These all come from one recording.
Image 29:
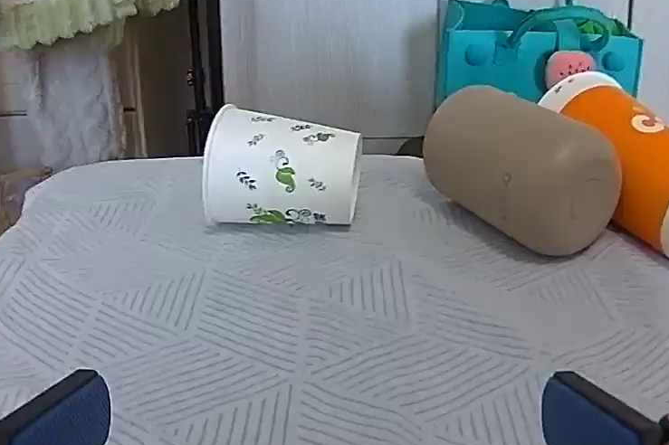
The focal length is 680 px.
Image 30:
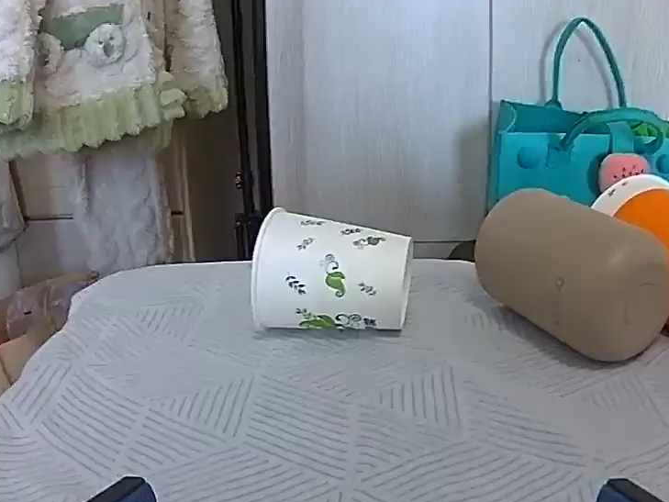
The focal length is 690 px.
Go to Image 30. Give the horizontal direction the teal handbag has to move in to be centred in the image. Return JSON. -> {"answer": "left"}
